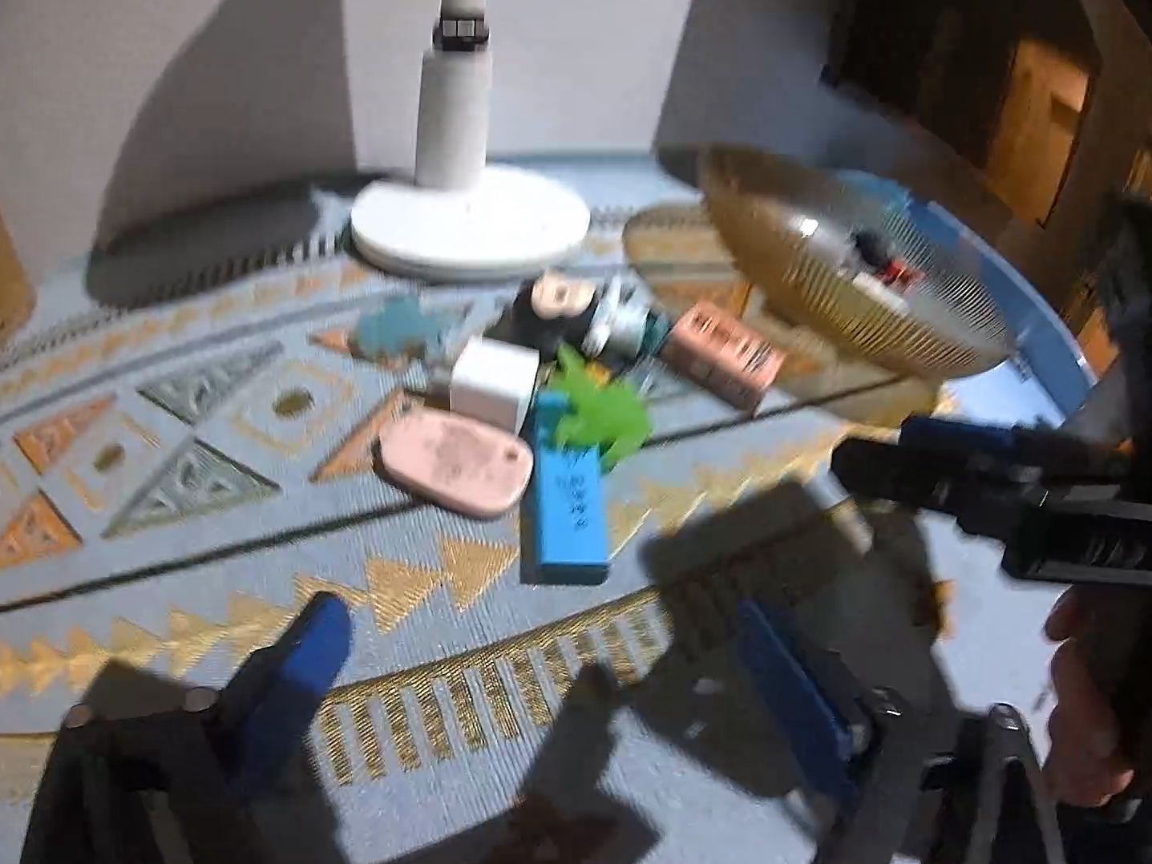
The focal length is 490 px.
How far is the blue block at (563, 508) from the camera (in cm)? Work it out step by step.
Physical size ≈ 7.0 cm
Edges: (562, 394), (565, 585)
Size in pixels = √((565 - 562)² + (585 - 394)²) = 191 px
Distance = focal length · physical size / size in pixels = 490 · 7.0 / 191 = 18.0 cm
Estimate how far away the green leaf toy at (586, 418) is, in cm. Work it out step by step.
Physical size ≈ 3.0 cm
Edges: (569, 446), (611, 380)
Size in pixels = √((611 - 569)² + (446 - 380)²) = 78 px
Distance = focal length · physical size / size in pixels = 490 · 3.0 / 78 = 18.8 cm
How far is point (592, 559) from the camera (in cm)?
15.6
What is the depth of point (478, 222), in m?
0.28
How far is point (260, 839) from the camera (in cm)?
9.5
